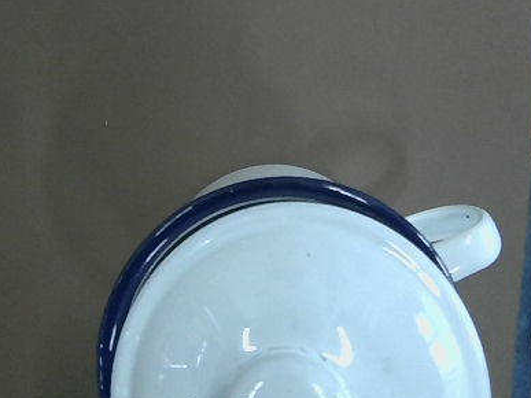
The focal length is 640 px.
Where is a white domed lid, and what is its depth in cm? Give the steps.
Location: (297, 327)
Edges: (126, 319), (469, 319)
Size in the image = 469 - 126 = 343 px
Actual size ≈ 8.9 cm
Depth = focal length * actual size / size in the image = 640 * 8.9 / 343 = 16.6 cm
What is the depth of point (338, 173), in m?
0.291
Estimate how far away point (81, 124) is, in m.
0.289
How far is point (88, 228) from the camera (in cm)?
29.0
